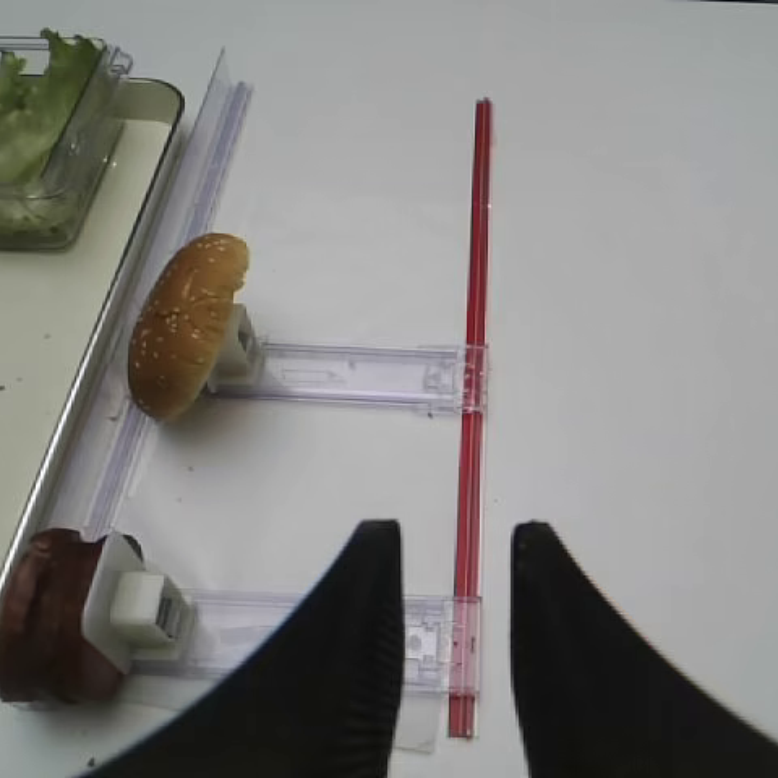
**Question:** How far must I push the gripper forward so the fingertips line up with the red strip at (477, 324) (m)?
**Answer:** 0.305 m.

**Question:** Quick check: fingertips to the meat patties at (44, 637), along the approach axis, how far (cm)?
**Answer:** 12.3 cm.

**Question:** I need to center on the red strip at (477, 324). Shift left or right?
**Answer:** Right.

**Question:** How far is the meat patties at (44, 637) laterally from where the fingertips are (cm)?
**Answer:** Left by 14.1 cm.

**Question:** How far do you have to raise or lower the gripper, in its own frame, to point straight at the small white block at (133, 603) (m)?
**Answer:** Down by 0.113 m.

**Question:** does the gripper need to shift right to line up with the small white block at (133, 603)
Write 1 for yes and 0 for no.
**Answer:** 0

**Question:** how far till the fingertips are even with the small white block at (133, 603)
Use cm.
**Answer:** 14.0 cm.

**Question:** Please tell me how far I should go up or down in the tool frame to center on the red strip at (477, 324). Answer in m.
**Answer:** Down by 0.063 m.

